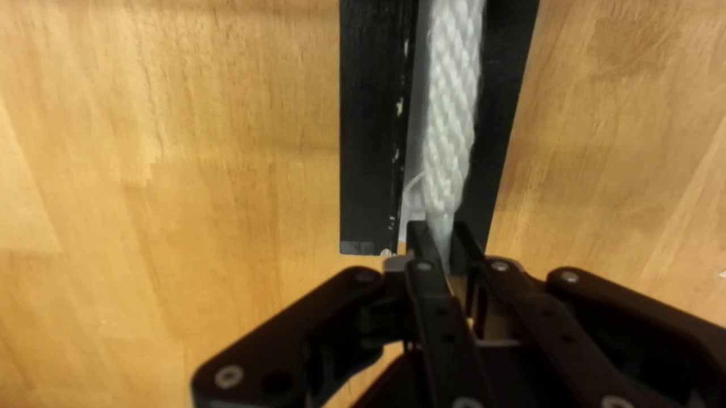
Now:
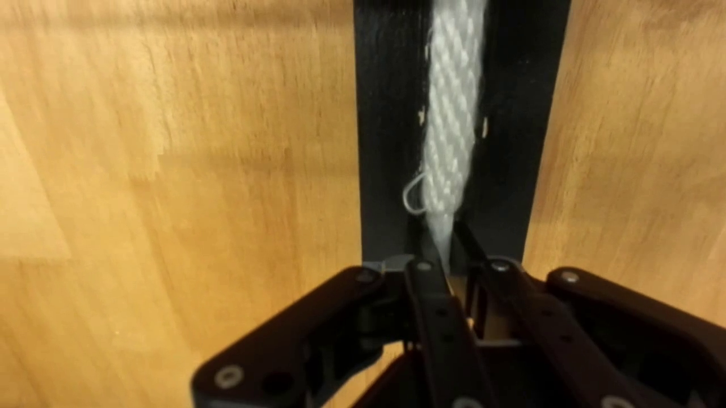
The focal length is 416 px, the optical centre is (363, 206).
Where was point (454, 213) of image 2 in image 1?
moved
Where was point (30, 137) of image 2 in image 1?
[27, 141]
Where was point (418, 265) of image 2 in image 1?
on the gripper
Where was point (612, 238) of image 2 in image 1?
[559, 256]
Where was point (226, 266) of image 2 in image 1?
[210, 265]
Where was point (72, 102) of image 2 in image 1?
[70, 111]
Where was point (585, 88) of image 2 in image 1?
[538, 127]
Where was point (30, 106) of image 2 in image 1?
[28, 112]
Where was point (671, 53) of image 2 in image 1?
[612, 102]
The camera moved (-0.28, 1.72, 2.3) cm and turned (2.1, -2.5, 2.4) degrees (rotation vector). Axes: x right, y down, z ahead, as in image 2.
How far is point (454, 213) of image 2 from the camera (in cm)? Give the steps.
In image 1: it moved, so can't triangulate
Depth ≈ 15.5 cm
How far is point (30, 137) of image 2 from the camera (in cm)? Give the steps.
In image 1: (27, 141)
Lens distortion: small
Corrected for the turn = (27, 141) rotated by (-2.1, 2.5, -2.4) degrees = (55, 172)
Disparity in y = 172 - 137 = 35 px
Pixels from centre = 172 - 206 = -34 px
Depth = (focal length × move down - pixels from centre × move ahead) / disparity = (416 × 1.72 - (-34) × 2.3) / 35 = (715.52 - (-78.2)) / 35 = 793.72 / 35 = 22.7 cm
